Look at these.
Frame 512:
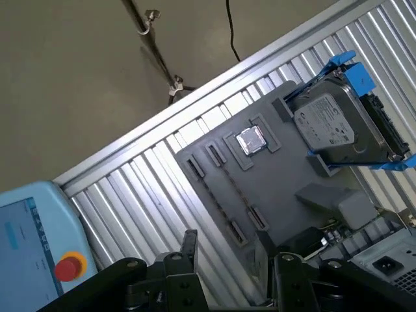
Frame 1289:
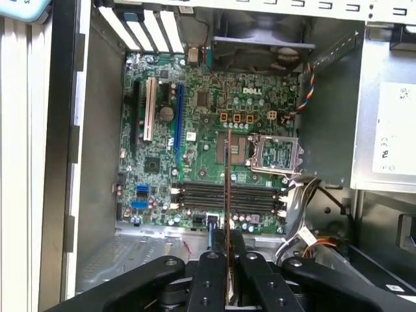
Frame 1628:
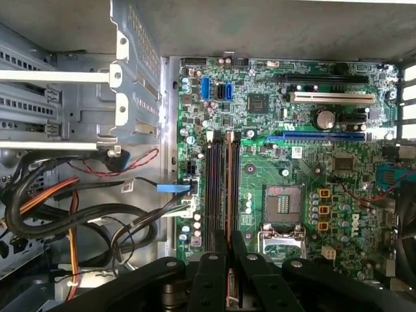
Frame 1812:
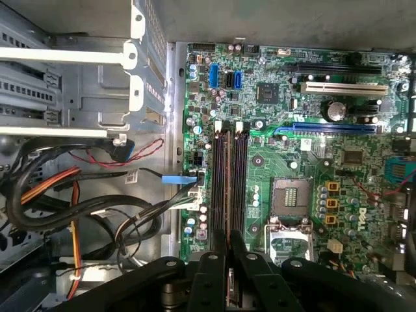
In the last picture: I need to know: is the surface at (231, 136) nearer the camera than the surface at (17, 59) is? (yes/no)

No.

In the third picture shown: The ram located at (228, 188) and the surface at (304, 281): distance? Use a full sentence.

The surface at (304, 281) lies at a distance from the ram located at (228, 188) of about 180 millimetres.

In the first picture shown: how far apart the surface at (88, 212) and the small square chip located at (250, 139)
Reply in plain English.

Straight-line distance, the surface at (88, 212) to the small square chip located at (250, 139): 259 millimetres.

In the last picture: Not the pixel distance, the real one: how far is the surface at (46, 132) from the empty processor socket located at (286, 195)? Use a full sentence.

The distance of the surface at (46, 132) from the empty processor socket located at (286, 195) is about 230 millimetres.

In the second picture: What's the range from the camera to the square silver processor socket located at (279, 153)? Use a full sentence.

The square silver processor socket located at (279, 153) has a depth from the camera of 367 millimetres.

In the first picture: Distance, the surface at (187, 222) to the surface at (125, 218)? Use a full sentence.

Going straight from the surface at (187, 222) to the surface at (125, 218) covers 92 millimetres.

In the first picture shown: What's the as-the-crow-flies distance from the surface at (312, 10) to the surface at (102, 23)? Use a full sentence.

In the real scene, the surface at (312, 10) and the surface at (102, 23) are separated by 939 millimetres, point to point.

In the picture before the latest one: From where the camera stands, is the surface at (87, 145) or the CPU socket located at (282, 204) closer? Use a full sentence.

Between the CPU socket located at (282, 204) and the surface at (87, 145), the nearer to the camera turns out to be the surface at (87, 145).

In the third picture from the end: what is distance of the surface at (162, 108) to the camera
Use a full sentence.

The camera sees the surface at (162, 108) at a depth of 363 millimetres.

